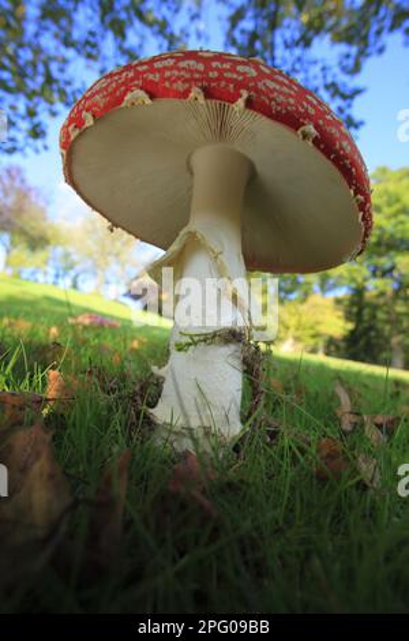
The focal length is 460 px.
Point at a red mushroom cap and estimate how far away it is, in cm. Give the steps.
Location: (216, 89)
Edge pixels: (77, 102), (363, 162)
Size in pixels = √((363 - 77)² + (162 - 102)²) = 292 px
Real size ≈ 12.1 cm
Distance = focal length · real size / size in pixels = 460 · 12.1 / 292 = 19.1 cm
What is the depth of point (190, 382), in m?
0.227
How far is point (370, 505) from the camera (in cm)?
16.0
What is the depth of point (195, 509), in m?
0.138
